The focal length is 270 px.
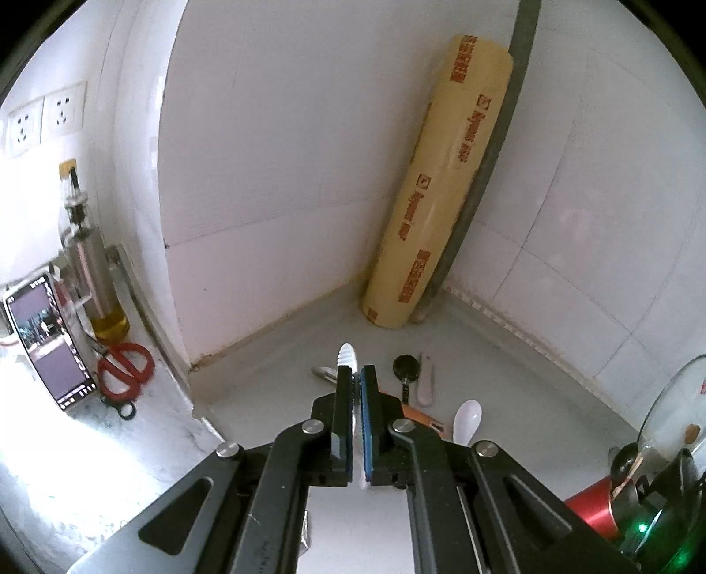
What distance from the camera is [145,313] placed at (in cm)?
29.2

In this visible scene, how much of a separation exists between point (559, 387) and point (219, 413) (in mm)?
566

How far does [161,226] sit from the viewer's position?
145 millimetres

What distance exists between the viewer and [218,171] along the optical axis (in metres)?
0.159

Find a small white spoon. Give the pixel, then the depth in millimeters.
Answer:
(468,420), 304 millimeters

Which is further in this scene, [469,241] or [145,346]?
[469,241]

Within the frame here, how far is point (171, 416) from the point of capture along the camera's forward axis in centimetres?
22.6

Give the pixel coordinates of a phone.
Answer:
[49, 340]

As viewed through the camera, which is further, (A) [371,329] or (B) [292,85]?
(A) [371,329]

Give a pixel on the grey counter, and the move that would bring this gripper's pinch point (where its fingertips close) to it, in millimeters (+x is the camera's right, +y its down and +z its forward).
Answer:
[265, 398], offset (-100, 71, 151)

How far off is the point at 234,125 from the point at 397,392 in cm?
33.6

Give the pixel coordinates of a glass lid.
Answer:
[675,406]

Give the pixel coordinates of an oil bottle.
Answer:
(88, 265)

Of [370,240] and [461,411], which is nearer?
[461,411]

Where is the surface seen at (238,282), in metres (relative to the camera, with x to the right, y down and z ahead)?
(-0.109, -0.020, 0.238)

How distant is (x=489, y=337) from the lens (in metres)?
0.470

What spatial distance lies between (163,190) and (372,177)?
9.64 inches

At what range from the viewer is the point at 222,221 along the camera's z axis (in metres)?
0.188

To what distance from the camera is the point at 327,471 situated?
6.1 cm

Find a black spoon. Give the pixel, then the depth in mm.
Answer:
(406, 369), 365 mm

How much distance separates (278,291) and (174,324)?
123 mm

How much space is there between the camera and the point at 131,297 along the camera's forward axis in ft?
1.062

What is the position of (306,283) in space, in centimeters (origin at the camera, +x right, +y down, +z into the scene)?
(-6.0, -2.6, 33.6)
